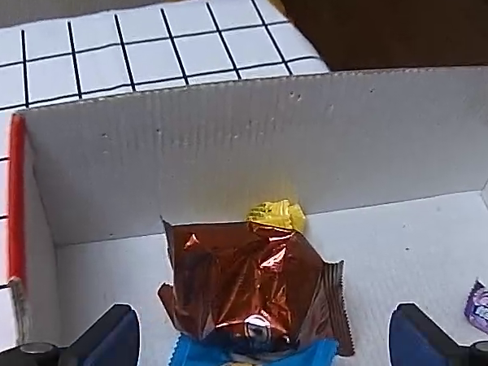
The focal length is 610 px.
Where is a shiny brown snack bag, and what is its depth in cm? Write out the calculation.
Pixel: (251, 288)
Edges: (256, 223), (256, 355)
Size in pixels = 355 − 223 = 132 px
True size ≈ 6.1 cm
Depth = focal length × true size / size in pixels = 610 × 6.1 / 132 = 28.2 cm
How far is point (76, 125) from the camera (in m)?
0.269
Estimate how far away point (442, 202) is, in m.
0.383
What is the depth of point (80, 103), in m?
0.260
